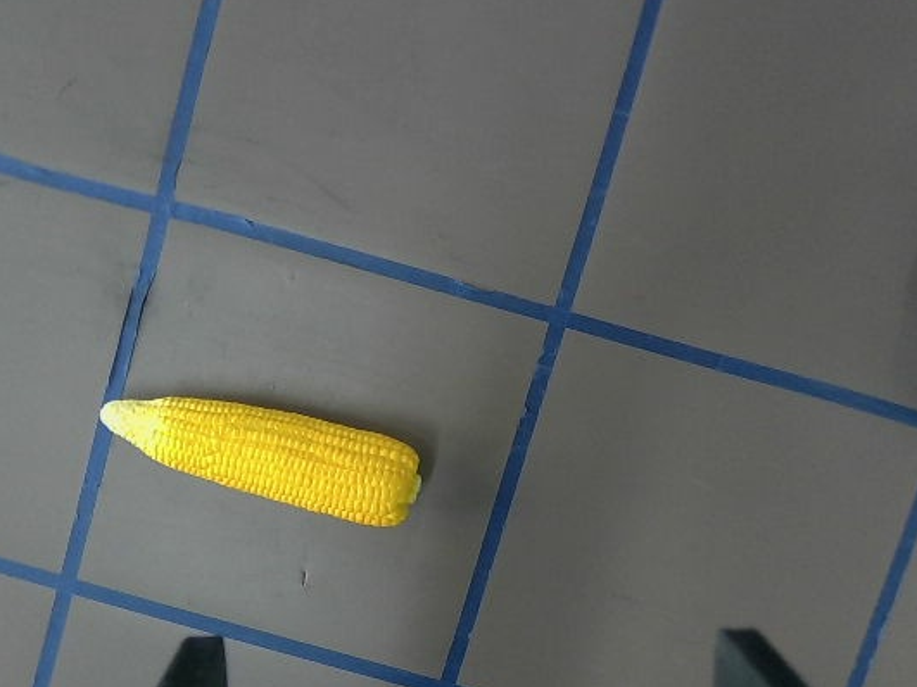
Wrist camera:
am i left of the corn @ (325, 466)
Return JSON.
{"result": false}
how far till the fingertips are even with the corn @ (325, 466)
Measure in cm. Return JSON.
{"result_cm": 27.0}
